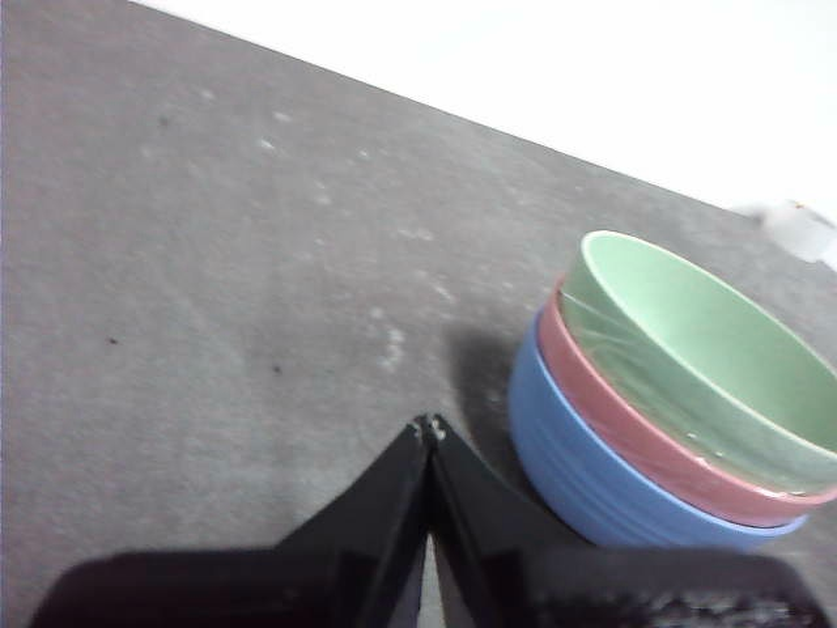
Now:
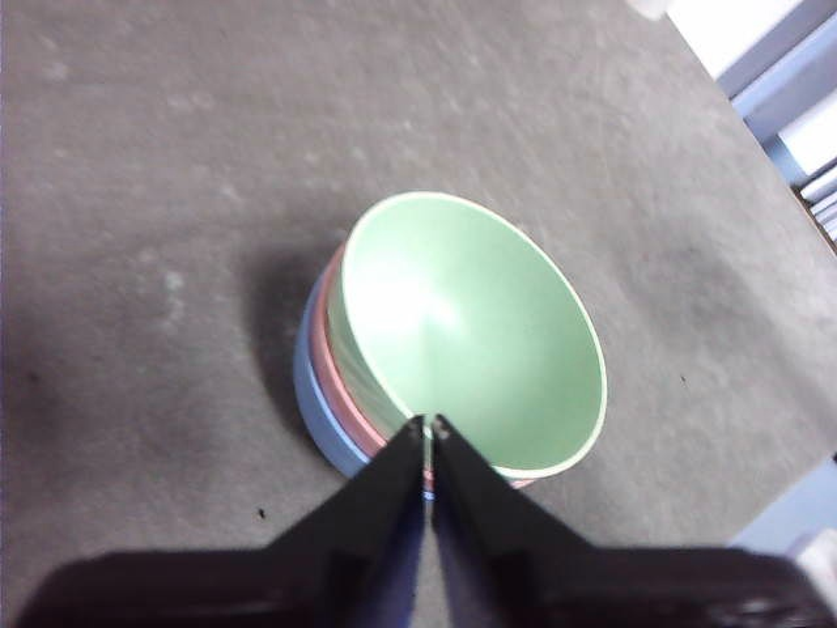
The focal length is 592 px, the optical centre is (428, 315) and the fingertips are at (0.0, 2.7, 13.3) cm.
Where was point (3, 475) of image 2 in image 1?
[238, 431]
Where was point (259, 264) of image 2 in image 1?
[466, 343]
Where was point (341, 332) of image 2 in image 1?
[592, 318]
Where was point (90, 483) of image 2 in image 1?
[311, 461]
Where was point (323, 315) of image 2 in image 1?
[558, 315]
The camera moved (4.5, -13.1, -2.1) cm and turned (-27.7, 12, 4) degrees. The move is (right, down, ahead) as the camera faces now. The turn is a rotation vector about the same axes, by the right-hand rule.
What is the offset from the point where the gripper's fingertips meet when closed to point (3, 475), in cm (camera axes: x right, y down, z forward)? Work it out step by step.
Same point in image 1: (238, 431)
Lens distortion: small
Corrected for the turn = (238, 431) rotated by (27.7, -12, -4) degrees = (81, 154)
Shift in y = 154 - 475 = -321 px
Pixels from centre = 154 - 315 = -161 px
Depth = (focal length * move down - pixels from centre * move ahead) / shift = (592 * (-13.1) - (-161) * (-2.1)) / (-321) = (-7755.2 - 338.1) / (-321) = -8093.3 / (-321) = 25.2 cm
Right of the camera = (x - centre x) * depth / focal length = (3 - 428) * 25.2 / 592 = -18.1 cm
Down from the camera = (y - centre y) * depth / focal length = (475 - 315) * 25.2 / 592 = 6.8 cm
Offset = (right, down, depth) - fingertips = (-18.1, 6.8, 25.2) - (0.0, 2.7, 13.3) = (-18.1, 4.1, 11.9) cm
Between the fingers? no
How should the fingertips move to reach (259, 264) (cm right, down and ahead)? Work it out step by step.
Same point in image 1: (466, 343)
Lens distortion: small
Corrected for the turn = (466, 343) rotated by (27.7, -12, -4) degrees = (327, 39)
Shift in y = 39 - 264 = -225 px
Pixels from centre = 39 - 315 = -276 px
Depth = (focal length * move down - pixels from centre * move ahead) / shift = (592 * (-13.1) - (-276) * (-2.1)) / (-225) = (-7755.2 - 579.6) / (-225) = -8334.8 / (-225) = 37.0 cm
Right of the camera = (x - centre x) * depth / focal length = (259 - 428) * 37.0 / 592 = -10.6 cm
Down from the camera = (y - centre y) * depth / focal length = (264 - 315) * 37.0 / 592 = -3.2 cm
Offset = (right, down, depth) - fingertips = (-10.6, -3.2, 37.0) - (0.0, 2.7, 13.3) = (-10.6, -5.9, 23.7) cm
Between the fingers? no
